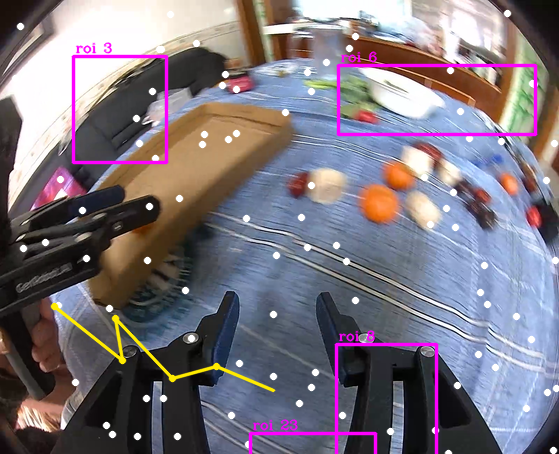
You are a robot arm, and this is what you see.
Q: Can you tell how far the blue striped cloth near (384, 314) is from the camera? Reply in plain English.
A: The distance from the camera to the blue striped cloth near (384, 314) is 5.6 in.
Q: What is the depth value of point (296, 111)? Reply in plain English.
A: The distance from the camera to point (296, 111) comes out to 11.0 in.
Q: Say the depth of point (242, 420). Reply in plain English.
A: The camera sees point (242, 420) at a depth of 4.5 in.
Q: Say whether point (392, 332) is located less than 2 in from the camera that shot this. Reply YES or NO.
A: NO.
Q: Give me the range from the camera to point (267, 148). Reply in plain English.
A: Point (267, 148) lies at roughly 9.0 in from the camera.
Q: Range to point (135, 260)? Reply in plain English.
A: The photo places point (135, 260) at a depth of 6.5 in.
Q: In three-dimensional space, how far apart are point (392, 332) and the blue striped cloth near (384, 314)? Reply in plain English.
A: The distance from point (392, 332) to the blue striped cloth near (384, 314) is 0.6 in.
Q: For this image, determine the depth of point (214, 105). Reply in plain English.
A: Point (214, 105) appears at a camera distance of 12.1 in.
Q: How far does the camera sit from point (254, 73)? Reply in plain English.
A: The photo places point (254, 73) at a depth of 18.3 in.
